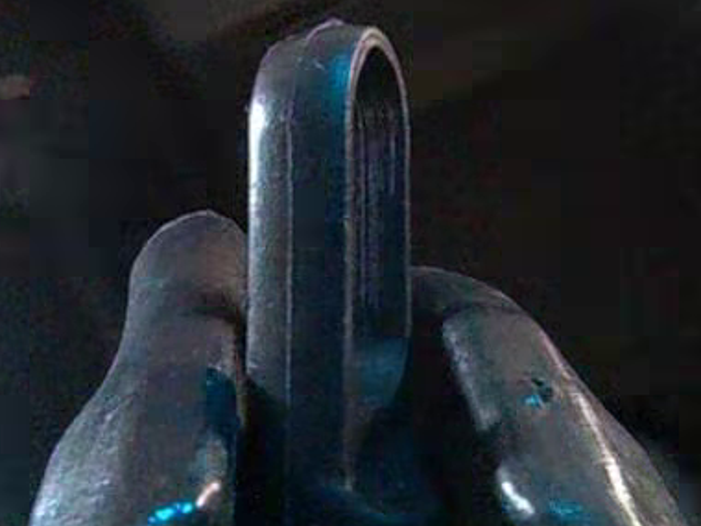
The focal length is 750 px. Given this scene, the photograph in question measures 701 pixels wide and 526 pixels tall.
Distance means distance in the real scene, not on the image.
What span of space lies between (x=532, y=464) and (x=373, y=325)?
2.1 centimetres

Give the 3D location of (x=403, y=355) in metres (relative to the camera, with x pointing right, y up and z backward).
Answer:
(0.005, -0.009, -0.075)

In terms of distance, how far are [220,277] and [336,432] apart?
0.077 ft

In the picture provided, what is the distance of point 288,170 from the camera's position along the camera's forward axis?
70 millimetres

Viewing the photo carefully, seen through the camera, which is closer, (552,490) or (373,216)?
(552,490)

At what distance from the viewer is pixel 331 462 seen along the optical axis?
0.209 ft

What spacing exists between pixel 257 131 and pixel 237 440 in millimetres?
29

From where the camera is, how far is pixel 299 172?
7.0 cm

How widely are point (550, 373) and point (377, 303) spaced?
0.058 feet

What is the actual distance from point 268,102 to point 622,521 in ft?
0.153

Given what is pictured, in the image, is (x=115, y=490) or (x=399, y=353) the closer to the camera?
(x=115, y=490)

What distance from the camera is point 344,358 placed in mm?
66

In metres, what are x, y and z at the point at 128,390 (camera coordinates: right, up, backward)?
(-0.019, -0.011, -0.063)

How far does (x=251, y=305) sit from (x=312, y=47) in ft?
0.086

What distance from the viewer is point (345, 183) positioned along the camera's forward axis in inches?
2.74

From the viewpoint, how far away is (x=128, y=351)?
0.069 metres

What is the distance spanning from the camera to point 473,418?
65 mm

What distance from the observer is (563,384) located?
6.9 cm

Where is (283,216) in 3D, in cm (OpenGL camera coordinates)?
(-0.6, 0.4, -6.9)

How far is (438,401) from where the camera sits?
0.229 feet
